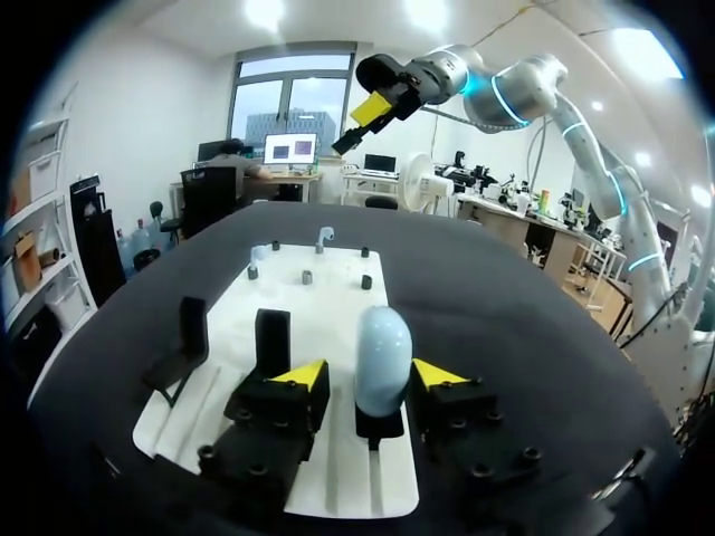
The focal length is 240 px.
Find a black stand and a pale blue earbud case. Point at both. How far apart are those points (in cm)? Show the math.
Black stand: pixel (378, 426), depth ~ 8.4 cm
Pale blue earbud case: pixel (380, 347), depth ~ 8.8 cm
Gap in the image plane ~ 3.5 cm
Depth gap = 8.8 - 8.4 = 0.4 cm
Distance = sqrt(gap in the image plane**2 + depth gap**2) = sqrt(3.5**2 + 0.4**2) = 3.5 cm
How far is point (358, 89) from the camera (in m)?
2.133
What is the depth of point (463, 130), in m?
2.221
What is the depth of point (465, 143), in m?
2.277
